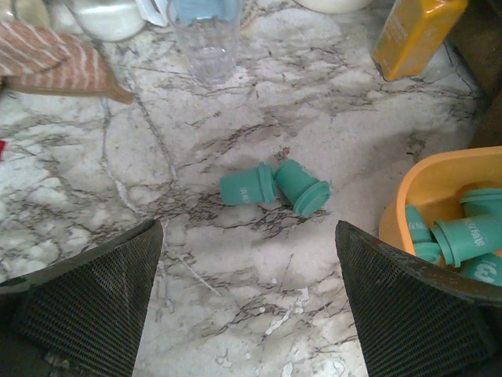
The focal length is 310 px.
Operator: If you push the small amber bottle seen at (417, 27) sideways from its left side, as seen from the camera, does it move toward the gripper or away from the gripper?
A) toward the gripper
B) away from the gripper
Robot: B)
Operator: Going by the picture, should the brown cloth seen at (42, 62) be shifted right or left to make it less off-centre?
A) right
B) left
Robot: A)
